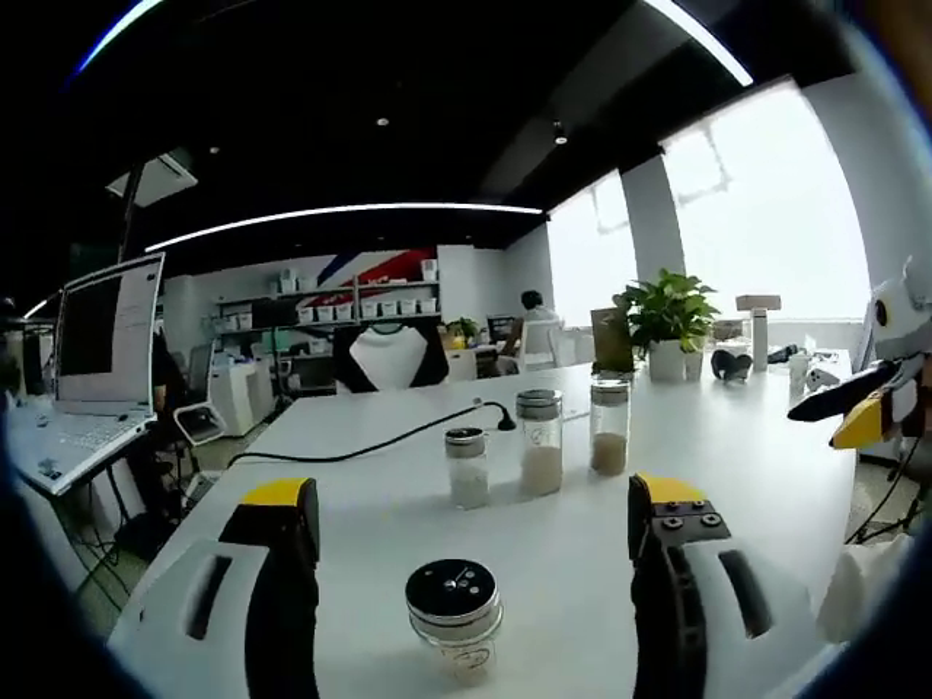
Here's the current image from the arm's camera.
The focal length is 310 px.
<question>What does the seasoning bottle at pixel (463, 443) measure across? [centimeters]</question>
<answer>4 centimeters</answer>
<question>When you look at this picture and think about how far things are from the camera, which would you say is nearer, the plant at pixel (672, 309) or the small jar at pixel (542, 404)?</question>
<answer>The small jar</answer>
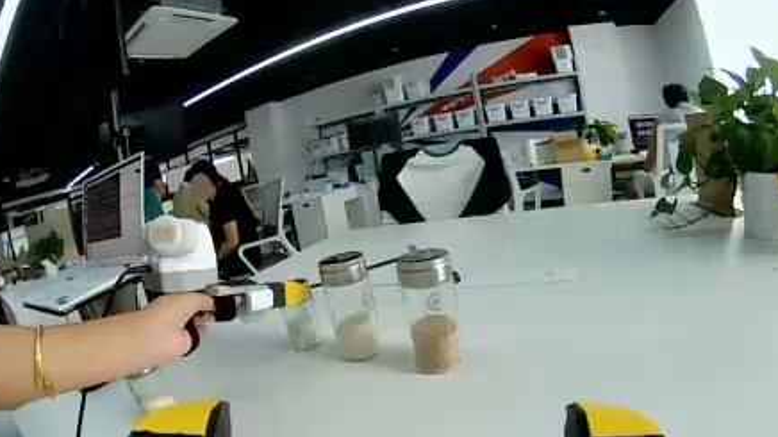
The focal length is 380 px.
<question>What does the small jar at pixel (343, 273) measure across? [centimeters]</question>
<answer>5 centimeters</answer>
